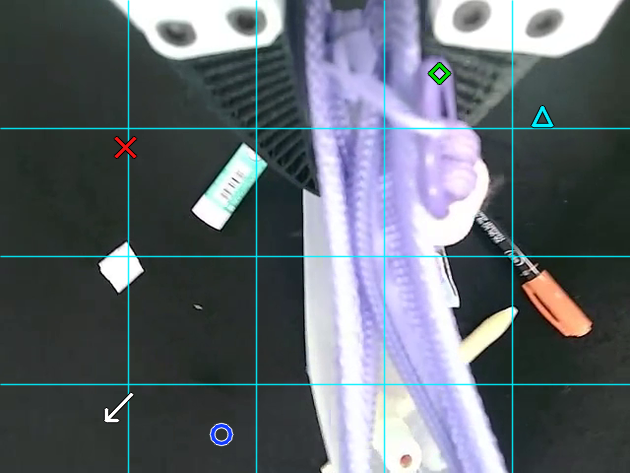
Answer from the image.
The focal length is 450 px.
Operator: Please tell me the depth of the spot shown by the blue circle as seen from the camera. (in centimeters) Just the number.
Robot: 27.6
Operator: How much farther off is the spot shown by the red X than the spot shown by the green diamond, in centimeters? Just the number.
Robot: 20.8
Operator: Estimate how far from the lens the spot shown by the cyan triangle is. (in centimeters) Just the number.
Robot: 27.4
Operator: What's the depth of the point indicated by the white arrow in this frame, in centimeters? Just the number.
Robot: 28.3
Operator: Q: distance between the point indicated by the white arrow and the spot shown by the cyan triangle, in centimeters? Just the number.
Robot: 33.1
